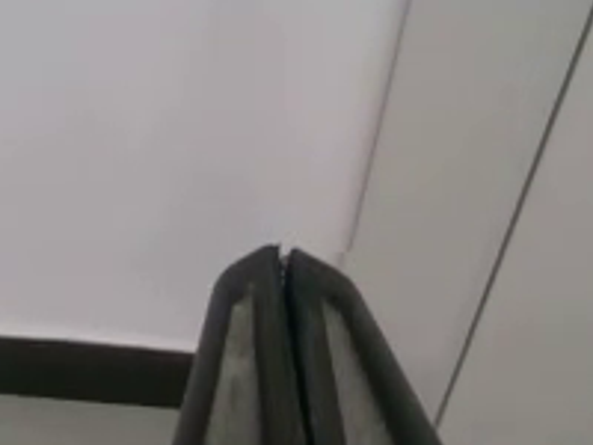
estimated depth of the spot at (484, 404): 0.543 m.
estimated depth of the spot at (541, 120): 0.434 m.
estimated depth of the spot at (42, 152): 0.722 m.
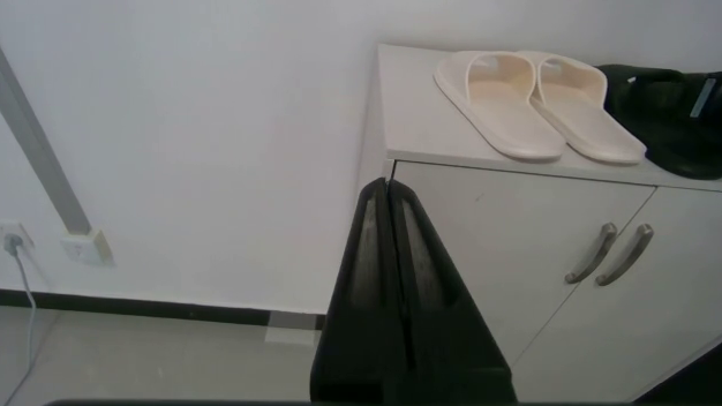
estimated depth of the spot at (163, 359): 0.858 m.
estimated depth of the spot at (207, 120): 0.599 m.
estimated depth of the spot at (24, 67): 0.542 m.
